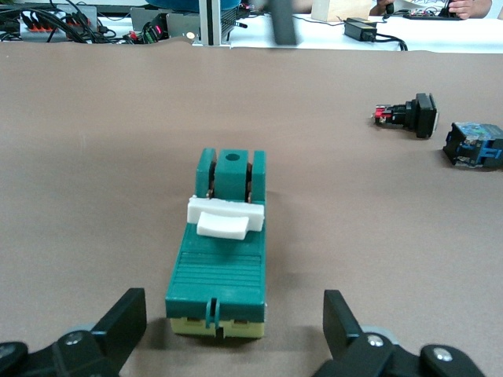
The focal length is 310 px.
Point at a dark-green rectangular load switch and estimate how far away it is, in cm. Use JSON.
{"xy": [222, 251], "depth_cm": 15.2}
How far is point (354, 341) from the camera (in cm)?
11.1
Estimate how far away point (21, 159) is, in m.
0.27
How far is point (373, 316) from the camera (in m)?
0.16
